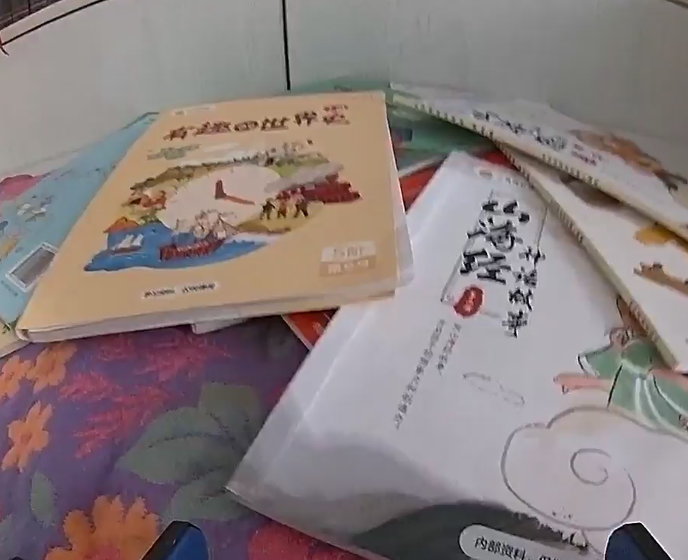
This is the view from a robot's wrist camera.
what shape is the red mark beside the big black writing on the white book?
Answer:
it's a small rounded blob, roughly oval.
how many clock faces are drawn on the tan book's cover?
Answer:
there's one clock face on it.
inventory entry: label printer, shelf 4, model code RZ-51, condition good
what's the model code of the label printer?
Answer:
it's RZ-51
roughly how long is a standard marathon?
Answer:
about 42.2 km
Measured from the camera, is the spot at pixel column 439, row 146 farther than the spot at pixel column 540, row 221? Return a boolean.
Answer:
true
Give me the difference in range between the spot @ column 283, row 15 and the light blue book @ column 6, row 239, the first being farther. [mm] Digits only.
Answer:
147
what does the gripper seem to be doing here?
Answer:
it looks like it's about to pick up or sort the books in the pile.
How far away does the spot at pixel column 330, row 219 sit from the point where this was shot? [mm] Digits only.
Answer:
221
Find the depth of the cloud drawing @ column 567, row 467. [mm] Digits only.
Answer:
134
